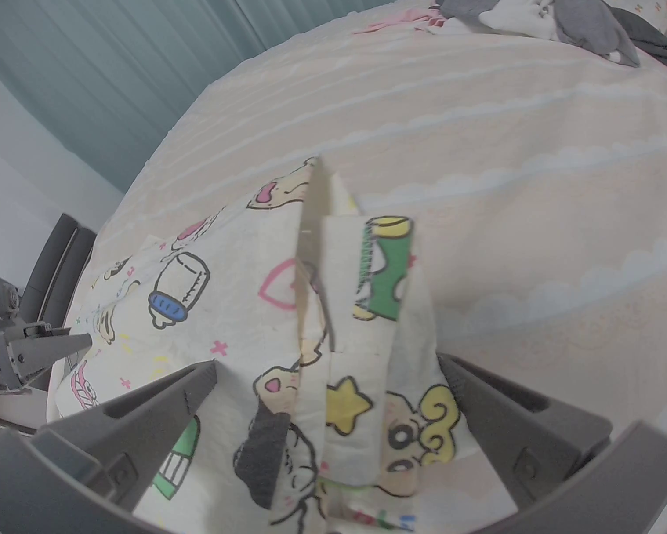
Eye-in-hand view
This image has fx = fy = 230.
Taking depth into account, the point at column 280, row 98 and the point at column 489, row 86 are 28.0 cm apart.
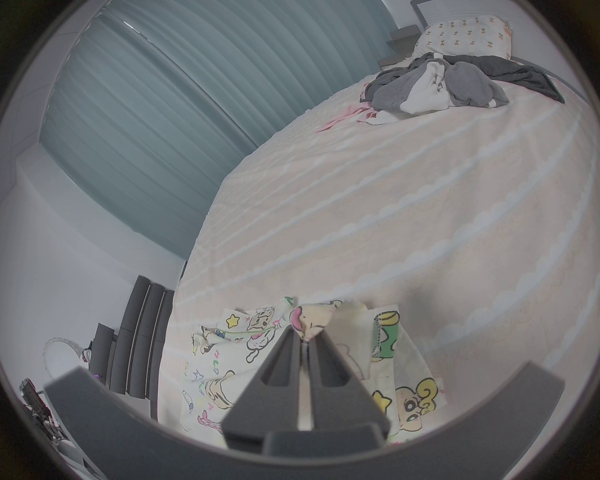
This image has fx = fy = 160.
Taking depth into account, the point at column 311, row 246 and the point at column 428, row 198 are 16.9 cm apart.
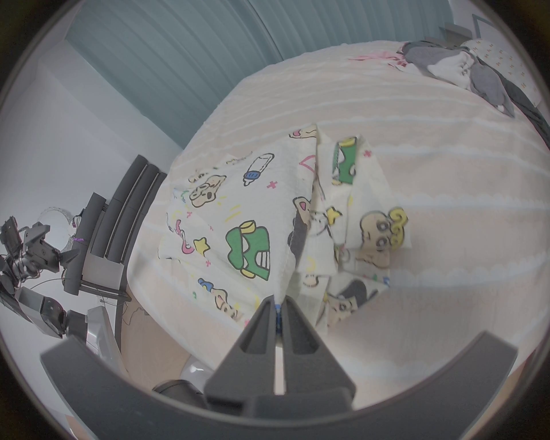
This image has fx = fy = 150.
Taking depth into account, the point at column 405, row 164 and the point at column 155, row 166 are 216.8 cm apart.
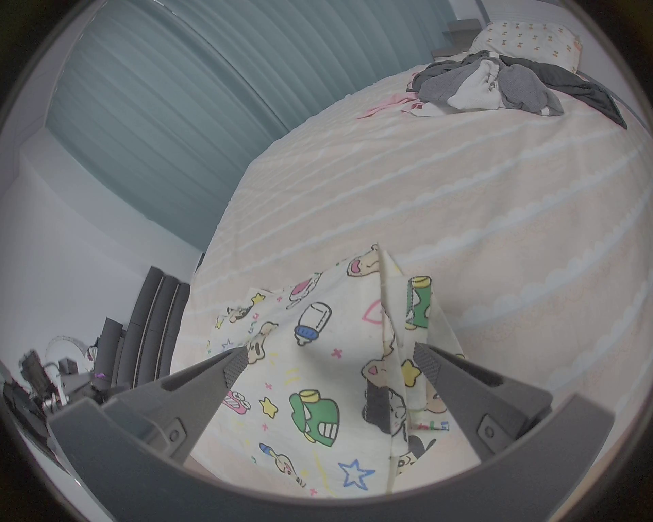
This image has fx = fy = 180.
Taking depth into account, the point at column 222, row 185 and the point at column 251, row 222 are 131.3 cm apart.
